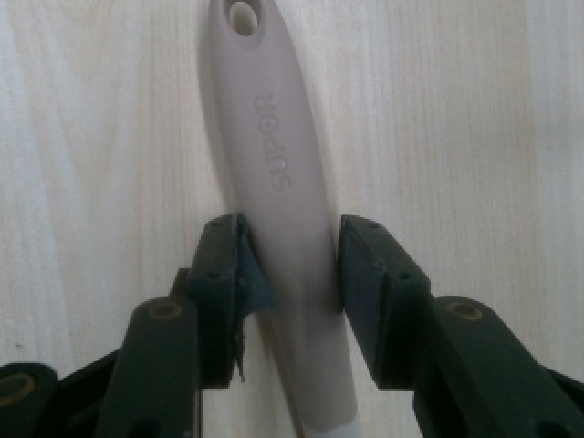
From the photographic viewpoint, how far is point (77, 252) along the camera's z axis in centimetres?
10.5

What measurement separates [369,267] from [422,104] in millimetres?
62

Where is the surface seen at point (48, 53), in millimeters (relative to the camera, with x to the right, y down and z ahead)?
(-66, -45, 101)

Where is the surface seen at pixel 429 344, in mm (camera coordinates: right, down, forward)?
(23, 21, 69)

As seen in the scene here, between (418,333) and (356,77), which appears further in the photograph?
(356,77)

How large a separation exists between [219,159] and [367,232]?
0.146 feet

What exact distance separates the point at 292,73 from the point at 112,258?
0.070 metres

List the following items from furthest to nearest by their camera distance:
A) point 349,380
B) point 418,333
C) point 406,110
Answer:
point 406,110 → point 349,380 → point 418,333

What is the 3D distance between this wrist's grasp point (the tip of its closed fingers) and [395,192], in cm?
3.6

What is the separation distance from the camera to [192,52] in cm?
10.8

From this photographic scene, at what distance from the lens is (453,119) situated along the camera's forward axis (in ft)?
0.397

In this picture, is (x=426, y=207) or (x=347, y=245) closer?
(x=347, y=245)

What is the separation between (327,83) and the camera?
11.4cm

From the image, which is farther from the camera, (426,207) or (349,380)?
(426,207)

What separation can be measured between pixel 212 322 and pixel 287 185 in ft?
0.111

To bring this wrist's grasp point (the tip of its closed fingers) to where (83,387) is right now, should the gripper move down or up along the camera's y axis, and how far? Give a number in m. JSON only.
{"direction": "down", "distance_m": 0.020}

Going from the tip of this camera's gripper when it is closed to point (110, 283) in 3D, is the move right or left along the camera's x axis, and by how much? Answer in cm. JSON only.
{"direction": "left", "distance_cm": 4.9}

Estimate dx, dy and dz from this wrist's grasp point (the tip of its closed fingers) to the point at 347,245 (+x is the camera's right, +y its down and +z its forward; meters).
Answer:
(0.015, 0.000, -0.021)

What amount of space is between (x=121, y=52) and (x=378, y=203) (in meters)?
0.084

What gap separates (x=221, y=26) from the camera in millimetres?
84

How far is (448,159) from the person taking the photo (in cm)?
12.1

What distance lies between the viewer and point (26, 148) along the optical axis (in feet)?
0.335

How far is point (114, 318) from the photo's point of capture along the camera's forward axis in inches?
4.30

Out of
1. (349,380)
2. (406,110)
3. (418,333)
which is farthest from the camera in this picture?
(406,110)

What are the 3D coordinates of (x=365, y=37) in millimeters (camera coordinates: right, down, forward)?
(21, -52, 115)

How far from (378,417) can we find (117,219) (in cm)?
8.8

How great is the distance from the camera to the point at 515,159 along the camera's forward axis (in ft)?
0.410
